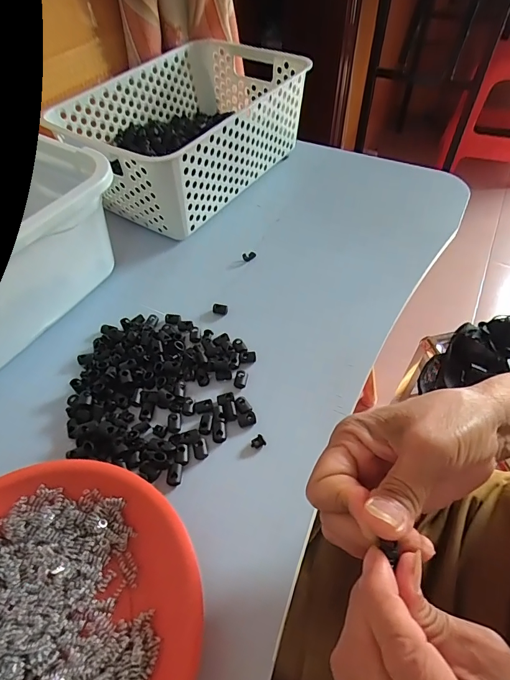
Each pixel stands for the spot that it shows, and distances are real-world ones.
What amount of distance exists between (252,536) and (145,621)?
0.084 meters

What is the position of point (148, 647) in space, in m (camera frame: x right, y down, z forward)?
(-0.061, 0.176, 0.225)

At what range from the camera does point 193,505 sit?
0.290m

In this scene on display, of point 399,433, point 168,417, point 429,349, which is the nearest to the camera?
point 399,433

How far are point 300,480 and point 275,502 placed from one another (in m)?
0.025

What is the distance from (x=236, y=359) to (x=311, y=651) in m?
0.278

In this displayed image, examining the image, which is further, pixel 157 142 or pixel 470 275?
pixel 470 275

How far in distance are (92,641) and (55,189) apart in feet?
1.358

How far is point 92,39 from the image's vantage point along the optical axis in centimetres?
50.0

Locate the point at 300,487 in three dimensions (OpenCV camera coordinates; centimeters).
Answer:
(3.5, 11.3, 30.2)

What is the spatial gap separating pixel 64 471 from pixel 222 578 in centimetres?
13.2

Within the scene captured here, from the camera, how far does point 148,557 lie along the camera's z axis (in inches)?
10.16

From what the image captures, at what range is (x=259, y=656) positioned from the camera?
23.3 cm

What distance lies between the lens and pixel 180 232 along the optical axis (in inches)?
18.28

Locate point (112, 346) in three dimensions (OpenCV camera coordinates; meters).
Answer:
(-0.134, 0.006, 0.371)

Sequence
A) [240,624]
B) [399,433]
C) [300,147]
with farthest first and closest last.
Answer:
[300,147], [240,624], [399,433]

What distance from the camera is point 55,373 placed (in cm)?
36.3

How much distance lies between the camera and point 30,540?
10.24 inches

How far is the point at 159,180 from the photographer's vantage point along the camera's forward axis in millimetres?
406

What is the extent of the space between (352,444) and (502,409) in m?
0.088

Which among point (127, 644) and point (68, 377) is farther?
point (68, 377)

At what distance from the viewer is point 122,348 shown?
0.366 metres

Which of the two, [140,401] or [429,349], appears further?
[429,349]
